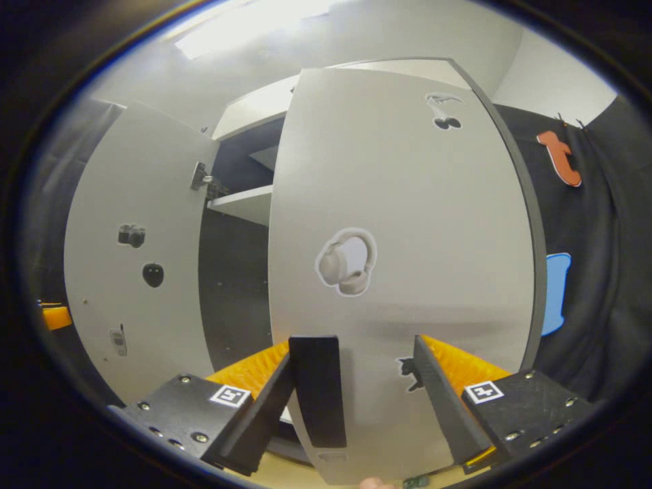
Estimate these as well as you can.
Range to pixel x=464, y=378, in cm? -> In camera coordinates, pixel x=464, y=378 has a depth of 7.3 cm.
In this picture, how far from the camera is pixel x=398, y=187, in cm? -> The camera sees pixel x=398, y=187 at a depth of 19.0 cm.
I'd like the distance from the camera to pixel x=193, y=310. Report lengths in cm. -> The distance between the lens and pixel x=193, y=310 is 32.3 cm.
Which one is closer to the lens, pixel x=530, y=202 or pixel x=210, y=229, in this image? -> Measured from the camera, the closer of pixel x=530, y=202 and pixel x=210, y=229 is pixel x=530, y=202.
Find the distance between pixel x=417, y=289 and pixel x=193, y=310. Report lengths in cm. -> Measured in 3D, the distance from pixel x=417, y=289 to pixel x=193, y=310 is 36.5 cm.
